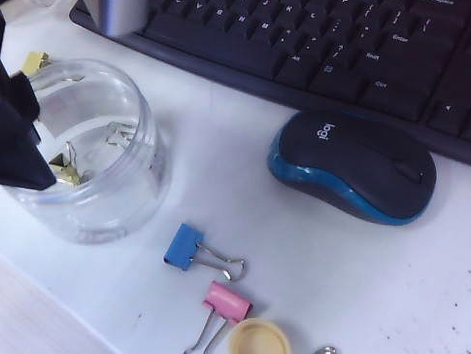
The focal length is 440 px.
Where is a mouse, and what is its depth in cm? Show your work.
Pixel: (353, 164)
Endpoints: (281, 129), (430, 198)
Size in pixels = √((430 - 281)² + (198 - 129)²) = 164 px
Actual size ≈ 9.4 cm
Depth = focal length × actual size / size in pixels = 440 × 9.4 / 164 = 25.2 cm
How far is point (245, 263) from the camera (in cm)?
26.9
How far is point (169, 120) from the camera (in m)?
0.33
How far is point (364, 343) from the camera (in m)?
0.24
